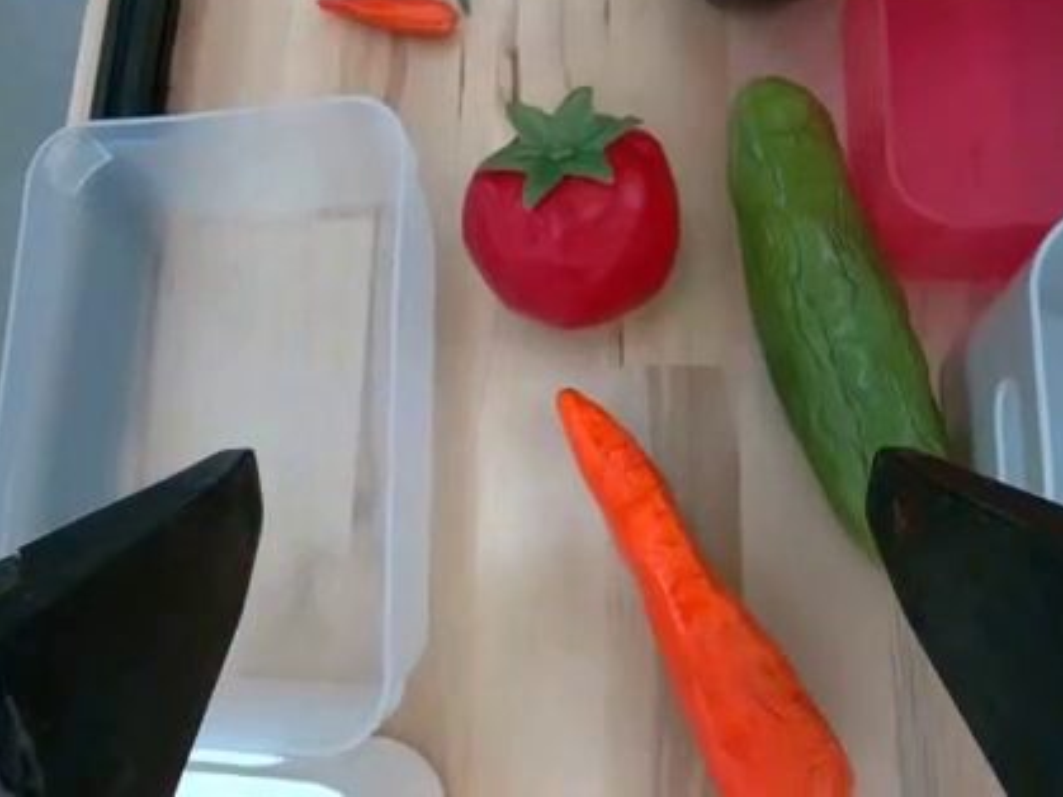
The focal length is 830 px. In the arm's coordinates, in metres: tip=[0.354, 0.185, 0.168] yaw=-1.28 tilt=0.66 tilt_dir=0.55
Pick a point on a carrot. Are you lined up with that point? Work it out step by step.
Carrot: pixel (698, 602)
Where the gripper would land if it went straight down: (621, 550)
Gap right in the image: about 0.021 m
Gap up in the image: about -0.016 m
Image right, in the arm's axes = (cos(yaw), sin(yaw)) = (cos(-1.28), sin(-1.28)) = (0.287, -0.958)
Image up, in the arm's axes = (-sin(yaw), cos(yaw)) = (0.958, 0.287)
Move = gap right * image right + gap up * image up = 0.021 * (0.287, -0.958) + (-0.016) * (0.958, 0.287) = (-0.009, -0.025) m
New position = tip + move = (0.354, 0.185) + (-0.009, -0.025) = (0.345, 0.160) m
Length of the move = sqrt((-0.009)^2 + (-0.025)^2) = 0.027 m
Lined up (within 0.02 m)? 0.027 >= 0.02, so no
